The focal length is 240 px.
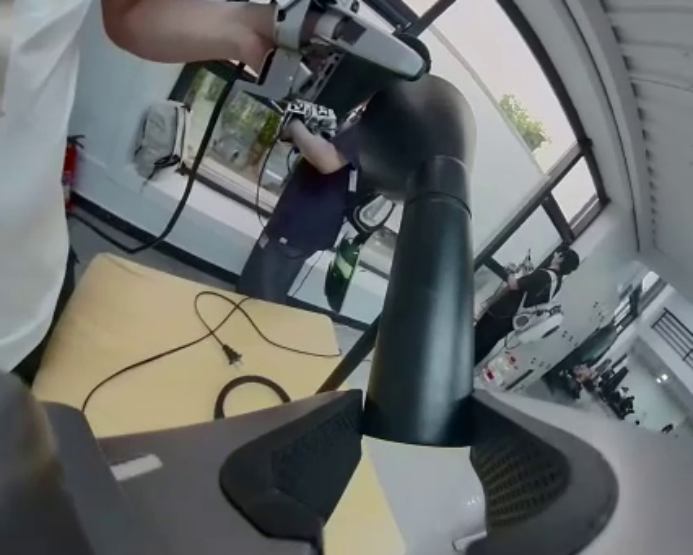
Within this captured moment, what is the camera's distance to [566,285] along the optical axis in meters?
1.771

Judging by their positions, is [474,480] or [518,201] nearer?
[474,480]

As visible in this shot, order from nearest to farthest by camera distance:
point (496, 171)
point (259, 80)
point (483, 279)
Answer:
point (259, 80) → point (496, 171) → point (483, 279)

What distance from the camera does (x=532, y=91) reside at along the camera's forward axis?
3.911ft

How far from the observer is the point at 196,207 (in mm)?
1328

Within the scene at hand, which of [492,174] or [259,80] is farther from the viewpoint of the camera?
[492,174]

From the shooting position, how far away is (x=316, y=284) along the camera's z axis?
1.740 meters

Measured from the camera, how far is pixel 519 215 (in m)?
1.767

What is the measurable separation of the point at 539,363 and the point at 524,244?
1.364 m

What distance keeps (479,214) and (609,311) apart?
201.2cm

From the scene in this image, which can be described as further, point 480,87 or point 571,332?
point 571,332

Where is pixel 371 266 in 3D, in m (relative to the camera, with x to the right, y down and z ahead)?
(0.202, -0.094, 2.007)

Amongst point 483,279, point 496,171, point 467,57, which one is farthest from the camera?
point 483,279

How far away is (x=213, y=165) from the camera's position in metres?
1.564

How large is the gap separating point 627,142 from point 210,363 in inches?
110.77

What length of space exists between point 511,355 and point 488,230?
4.279ft

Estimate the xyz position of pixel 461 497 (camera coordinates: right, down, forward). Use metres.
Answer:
(0.615, 1.392, 1.109)

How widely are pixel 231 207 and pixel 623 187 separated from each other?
132.96 inches

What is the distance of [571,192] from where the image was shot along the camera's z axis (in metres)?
1.689

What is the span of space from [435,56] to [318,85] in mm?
1560

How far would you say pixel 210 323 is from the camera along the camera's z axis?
19.74 inches

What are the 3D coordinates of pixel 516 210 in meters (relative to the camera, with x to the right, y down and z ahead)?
(1.478, -0.611, 1.780)

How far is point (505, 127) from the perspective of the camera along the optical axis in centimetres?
136.6
